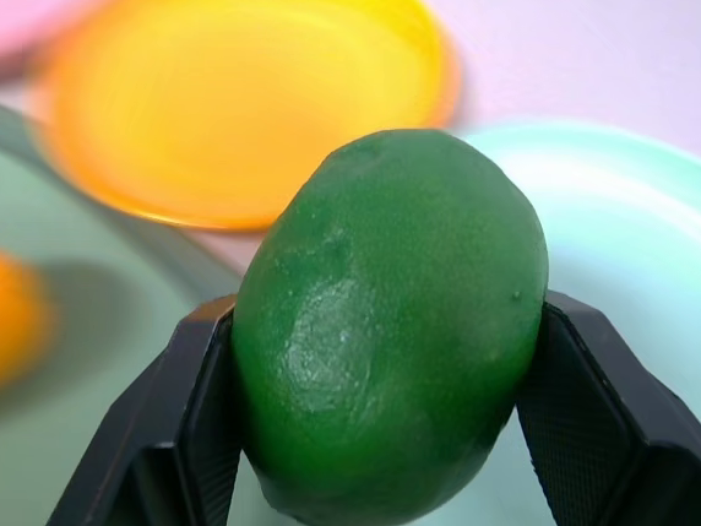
Let me know the depth of point (333,451).
a. 4 cm b. 7 cm c. 2 cm
Answer: b
How far off is the lime near (390,326) from point (277,428)? Round it.
Answer: 2 cm.
How much extra distance from the camera does point (646,222) have compared with point (566,492)?
a. 12 cm b. 30 cm c. 19 cm d. 8 cm
Answer: a
what is distance of the lime near (390,326) to the camera
a. 11 cm b. 7 cm c. 17 cm
Answer: b
What depth does the camera see point (607,424) at?
a. 11 cm b. 6 cm c. 4 cm d. 19 cm
Answer: b
Can you estimate how far point (607,424) is from point (333,451)?
a. 8 cm b. 4 cm
Answer: b
Compute the norm of the vector from point (646,222) to point (566,492).
a. 16 cm b. 24 cm c. 10 cm d. 6 cm
Answer: a
Tell me if point (379,391) is nearer to the camera than 5 cm.
a. No b. Yes
Answer: a
